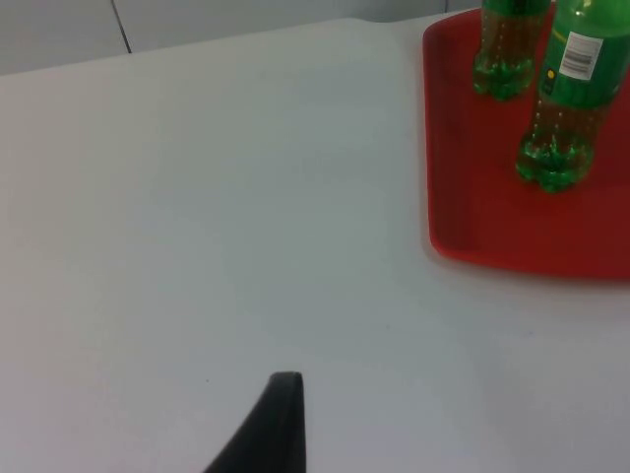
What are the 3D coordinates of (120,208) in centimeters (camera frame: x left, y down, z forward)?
(18.2, -3.6, 55.5)

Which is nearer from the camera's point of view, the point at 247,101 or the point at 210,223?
the point at 210,223

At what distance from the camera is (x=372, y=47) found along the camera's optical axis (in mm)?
699

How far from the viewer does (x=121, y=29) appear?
2.272ft

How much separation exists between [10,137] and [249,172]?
261mm

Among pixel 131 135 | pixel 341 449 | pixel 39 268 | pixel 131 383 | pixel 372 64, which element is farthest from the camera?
pixel 372 64

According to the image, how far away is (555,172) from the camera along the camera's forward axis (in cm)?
52.1

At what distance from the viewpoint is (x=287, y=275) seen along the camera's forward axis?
49.6cm

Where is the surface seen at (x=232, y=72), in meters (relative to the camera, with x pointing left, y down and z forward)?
(0.097, -0.197, 0.682)

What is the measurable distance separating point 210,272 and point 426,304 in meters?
0.18

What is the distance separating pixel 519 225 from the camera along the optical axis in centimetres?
51.3

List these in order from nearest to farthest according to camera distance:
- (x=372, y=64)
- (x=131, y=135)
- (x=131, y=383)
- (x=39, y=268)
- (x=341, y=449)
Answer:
(x=341, y=449) < (x=131, y=383) < (x=39, y=268) < (x=131, y=135) < (x=372, y=64)

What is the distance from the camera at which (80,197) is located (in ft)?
1.86

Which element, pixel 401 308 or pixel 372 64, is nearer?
pixel 401 308

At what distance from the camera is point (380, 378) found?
1.420 ft

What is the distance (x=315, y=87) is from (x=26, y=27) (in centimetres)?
32.5

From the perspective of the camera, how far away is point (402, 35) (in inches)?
28.01

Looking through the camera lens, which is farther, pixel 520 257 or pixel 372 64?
pixel 372 64

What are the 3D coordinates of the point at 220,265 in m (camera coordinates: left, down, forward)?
(0.082, 0.015, 0.506)

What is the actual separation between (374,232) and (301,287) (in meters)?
0.08

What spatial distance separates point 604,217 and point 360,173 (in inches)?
8.39

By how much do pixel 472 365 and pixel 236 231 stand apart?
22.8 centimetres

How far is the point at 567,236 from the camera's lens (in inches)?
19.78
